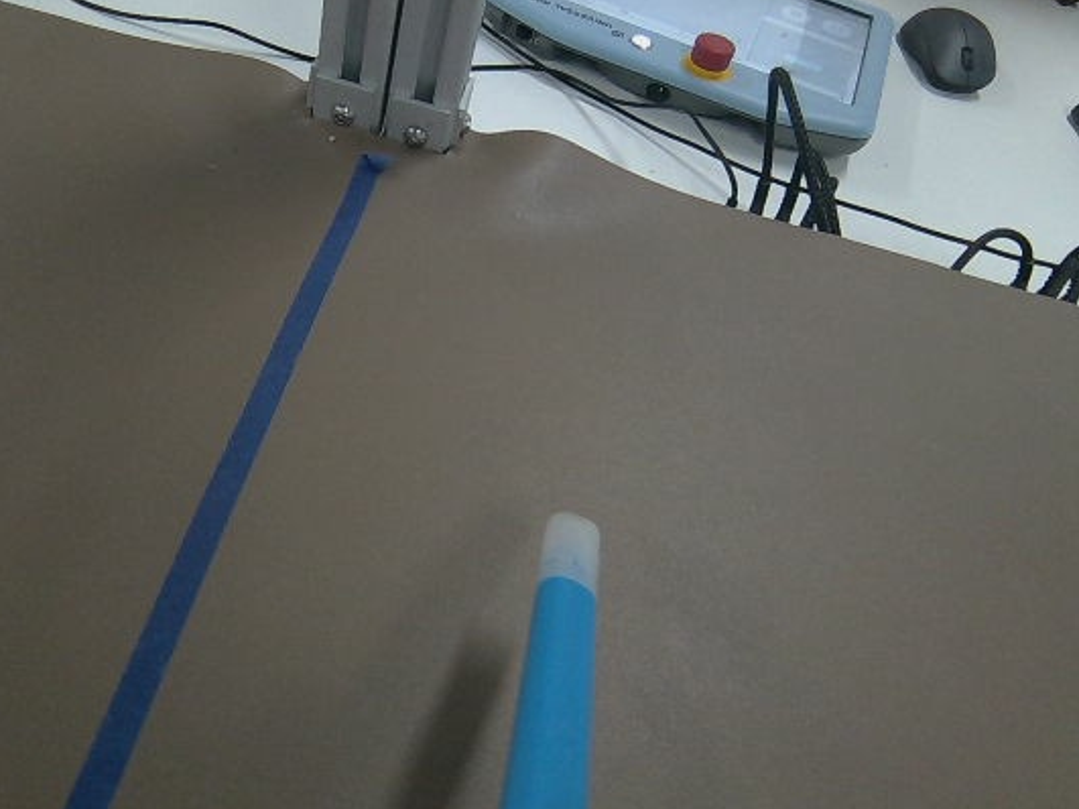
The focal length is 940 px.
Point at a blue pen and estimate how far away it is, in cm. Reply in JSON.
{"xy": [543, 797], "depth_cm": 17.1}
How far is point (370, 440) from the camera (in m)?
0.32
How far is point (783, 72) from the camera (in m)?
0.46
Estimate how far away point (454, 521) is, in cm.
30.3
